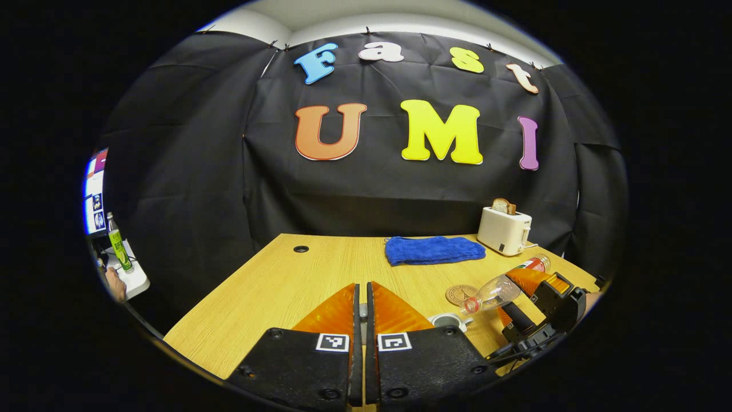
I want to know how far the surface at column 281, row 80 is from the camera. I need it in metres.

0.59 metres

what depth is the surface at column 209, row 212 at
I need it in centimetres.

50 centimetres

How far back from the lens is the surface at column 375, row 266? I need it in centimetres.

47 centimetres

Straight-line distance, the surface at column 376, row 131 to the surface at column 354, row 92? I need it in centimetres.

25 centimetres

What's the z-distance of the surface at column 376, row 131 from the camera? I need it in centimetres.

65 centimetres

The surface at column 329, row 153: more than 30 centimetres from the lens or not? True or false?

true

